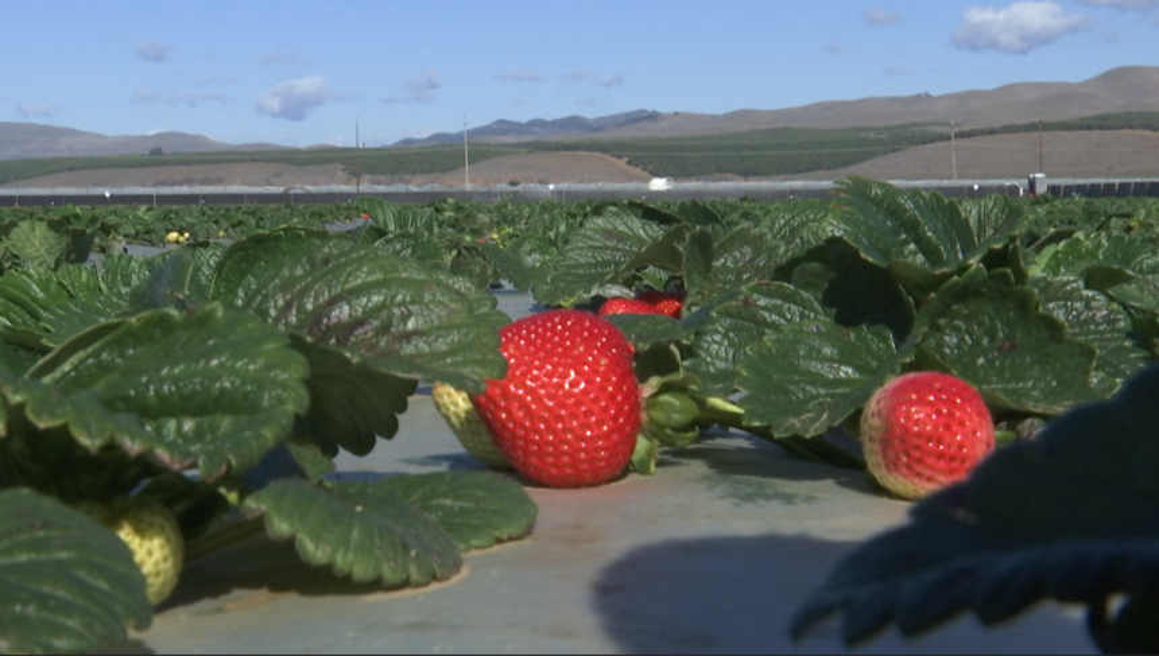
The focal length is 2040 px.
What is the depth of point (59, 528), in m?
0.34
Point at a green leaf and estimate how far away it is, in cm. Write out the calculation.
Position in the image: (363, 306)
Endpoints: (223, 257), (506, 363)
Size in the image = sqrt((506 - 223)^2 + (363 - 257)^2) = 302 px
Real size: about 6.0 cm
Distance = focal length * real size / size in the image = 2040 * 6.0 / 302 = 40.5 cm
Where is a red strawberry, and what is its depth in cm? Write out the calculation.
Position in the image: (564, 399)
Endpoints: (557, 310), (572, 486)
Size in the image = sqrt((572 - 557)^2 + (486 - 310)^2) = 177 px
Real size: about 3.9 cm
Distance = focal length * real size / size in the image = 2040 * 3.9 / 177 = 44.9 cm
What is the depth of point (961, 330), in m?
0.46
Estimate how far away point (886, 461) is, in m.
0.43
